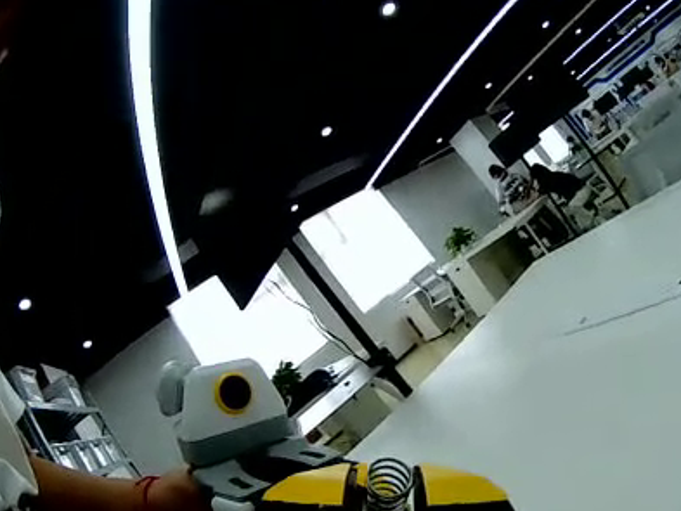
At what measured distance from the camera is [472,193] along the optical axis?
20.573ft

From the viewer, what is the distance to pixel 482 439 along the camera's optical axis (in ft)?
1.441

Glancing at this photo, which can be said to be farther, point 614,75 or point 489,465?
point 614,75

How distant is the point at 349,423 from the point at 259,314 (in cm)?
229.5

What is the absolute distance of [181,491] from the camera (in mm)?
205

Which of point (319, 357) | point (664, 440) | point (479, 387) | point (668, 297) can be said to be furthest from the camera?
point (319, 357)

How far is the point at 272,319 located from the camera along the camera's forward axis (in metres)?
4.790

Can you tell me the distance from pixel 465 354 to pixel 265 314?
13.709 ft

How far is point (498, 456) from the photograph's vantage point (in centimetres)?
37.4

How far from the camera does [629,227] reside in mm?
713

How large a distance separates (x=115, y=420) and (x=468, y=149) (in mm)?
6726

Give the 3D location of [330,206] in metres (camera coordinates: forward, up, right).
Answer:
(5.858, 0.779, -0.174)

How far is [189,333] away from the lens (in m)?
4.483

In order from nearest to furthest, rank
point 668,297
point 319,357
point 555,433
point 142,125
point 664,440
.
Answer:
point 664,440 → point 555,433 → point 668,297 → point 142,125 → point 319,357

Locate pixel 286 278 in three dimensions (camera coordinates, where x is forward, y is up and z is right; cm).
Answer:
(504.7, -30.3, -74.7)

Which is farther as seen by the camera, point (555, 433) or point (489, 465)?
point (489, 465)

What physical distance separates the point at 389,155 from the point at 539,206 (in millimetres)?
2366

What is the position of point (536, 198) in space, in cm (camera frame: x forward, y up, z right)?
(385.0, 73.0, 227.2)

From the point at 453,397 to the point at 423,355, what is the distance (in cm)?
402.8

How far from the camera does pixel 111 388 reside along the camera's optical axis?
12.927ft

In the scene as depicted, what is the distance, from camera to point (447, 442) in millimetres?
505

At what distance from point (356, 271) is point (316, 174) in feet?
5.160
